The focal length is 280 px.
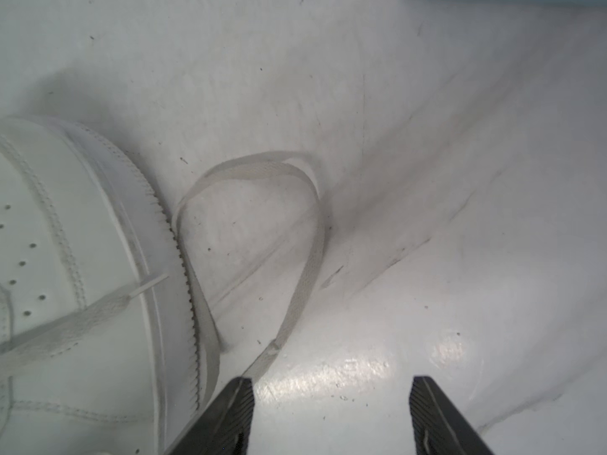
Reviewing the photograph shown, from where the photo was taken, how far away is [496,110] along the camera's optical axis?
122 mm

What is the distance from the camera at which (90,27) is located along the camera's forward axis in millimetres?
167

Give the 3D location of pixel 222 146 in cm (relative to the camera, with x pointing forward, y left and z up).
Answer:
(15.6, 4.2, 4.0)

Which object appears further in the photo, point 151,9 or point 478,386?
point 151,9

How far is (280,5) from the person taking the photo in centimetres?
14.2

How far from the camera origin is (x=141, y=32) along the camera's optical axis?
160 mm

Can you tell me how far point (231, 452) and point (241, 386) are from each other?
1.6 cm

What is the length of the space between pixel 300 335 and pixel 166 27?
16.9cm

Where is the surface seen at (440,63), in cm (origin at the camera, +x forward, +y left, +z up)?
(12.6, -6.4, 7.1)

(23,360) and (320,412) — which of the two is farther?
(320,412)

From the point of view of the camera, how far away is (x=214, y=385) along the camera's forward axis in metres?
0.171

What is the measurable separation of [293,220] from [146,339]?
8.8cm

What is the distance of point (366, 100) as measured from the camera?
136mm

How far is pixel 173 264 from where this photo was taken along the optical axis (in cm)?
15.9

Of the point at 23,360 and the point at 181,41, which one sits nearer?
the point at 23,360

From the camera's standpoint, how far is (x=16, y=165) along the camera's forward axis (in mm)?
130

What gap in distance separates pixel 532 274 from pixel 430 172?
0.067 m

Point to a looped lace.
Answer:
[317,245]
